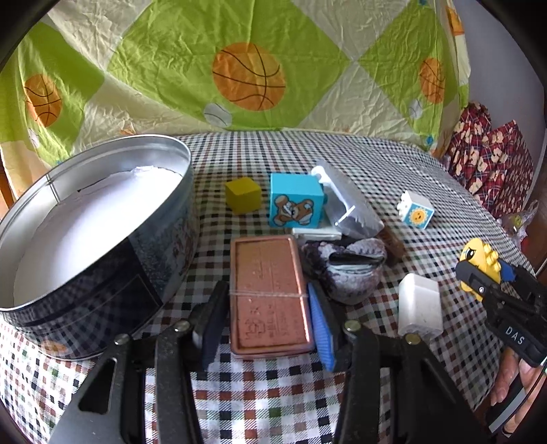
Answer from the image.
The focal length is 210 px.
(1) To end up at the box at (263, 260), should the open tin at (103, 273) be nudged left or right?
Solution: right
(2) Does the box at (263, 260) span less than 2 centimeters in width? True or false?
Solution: false
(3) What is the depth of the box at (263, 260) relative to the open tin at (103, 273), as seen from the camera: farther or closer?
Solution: farther
